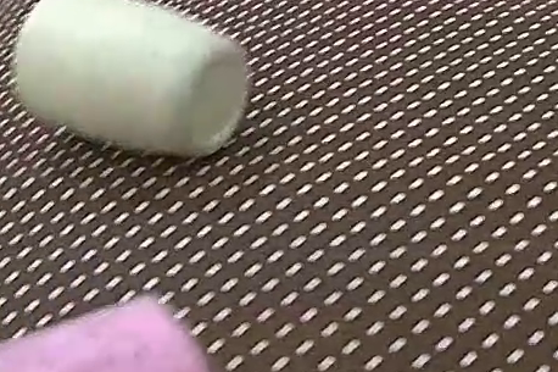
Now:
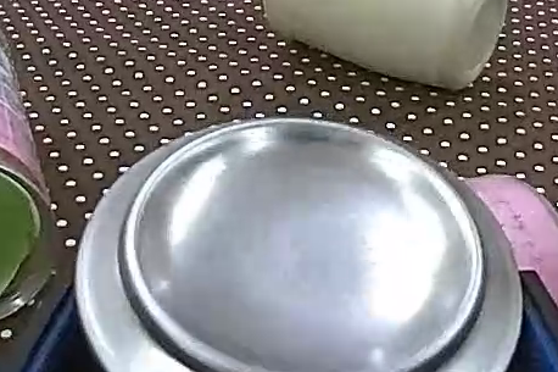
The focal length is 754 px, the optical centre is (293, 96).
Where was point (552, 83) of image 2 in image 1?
[319, 121]
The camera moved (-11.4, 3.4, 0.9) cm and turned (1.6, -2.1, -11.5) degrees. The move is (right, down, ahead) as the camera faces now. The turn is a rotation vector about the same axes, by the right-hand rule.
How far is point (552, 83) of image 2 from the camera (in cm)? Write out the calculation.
In image 1: (319, 121)
Lens distortion: too large to triangulate
Depth by eye ≈ 38.7 cm
